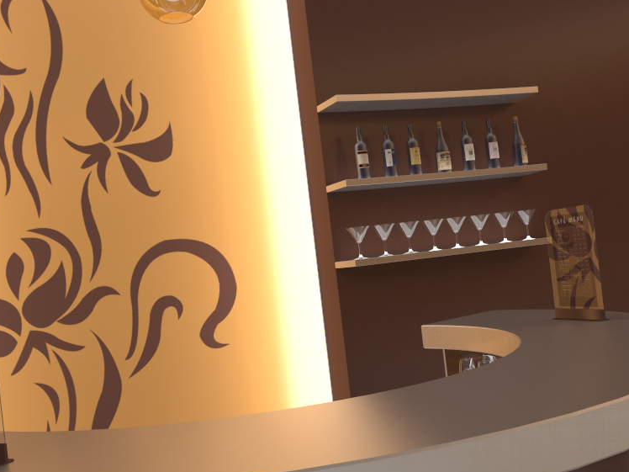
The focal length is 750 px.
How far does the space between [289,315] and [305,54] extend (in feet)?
5.38

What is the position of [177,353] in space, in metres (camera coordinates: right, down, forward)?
(-0.82, 0.70, 4.39)

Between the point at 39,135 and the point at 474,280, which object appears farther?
the point at 474,280

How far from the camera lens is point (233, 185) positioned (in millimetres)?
4681

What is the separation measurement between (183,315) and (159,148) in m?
1.01

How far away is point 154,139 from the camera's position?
4441mm

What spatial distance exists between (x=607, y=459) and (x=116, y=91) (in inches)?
142

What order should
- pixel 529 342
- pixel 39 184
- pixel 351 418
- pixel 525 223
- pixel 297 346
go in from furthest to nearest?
pixel 297 346, pixel 525 223, pixel 39 184, pixel 529 342, pixel 351 418

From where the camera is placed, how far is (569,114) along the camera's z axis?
4643 mm

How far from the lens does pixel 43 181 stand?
13.4ft

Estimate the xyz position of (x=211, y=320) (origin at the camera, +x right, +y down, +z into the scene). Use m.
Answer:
(-0.63, 0.52, 4.52)

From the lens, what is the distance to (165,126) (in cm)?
448

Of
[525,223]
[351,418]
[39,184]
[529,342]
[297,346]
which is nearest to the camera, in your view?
[351,418]

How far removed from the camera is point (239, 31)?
15.8 ft

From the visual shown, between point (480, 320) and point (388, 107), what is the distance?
157 cm

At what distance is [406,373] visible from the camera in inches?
167

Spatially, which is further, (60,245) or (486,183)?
(486,183)

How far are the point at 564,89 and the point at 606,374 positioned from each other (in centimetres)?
335

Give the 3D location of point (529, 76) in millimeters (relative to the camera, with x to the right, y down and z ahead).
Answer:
(1306, -965, 4601)

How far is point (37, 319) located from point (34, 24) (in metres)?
1.63

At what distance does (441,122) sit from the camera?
4.43m

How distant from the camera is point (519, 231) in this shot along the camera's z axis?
452 centimetres
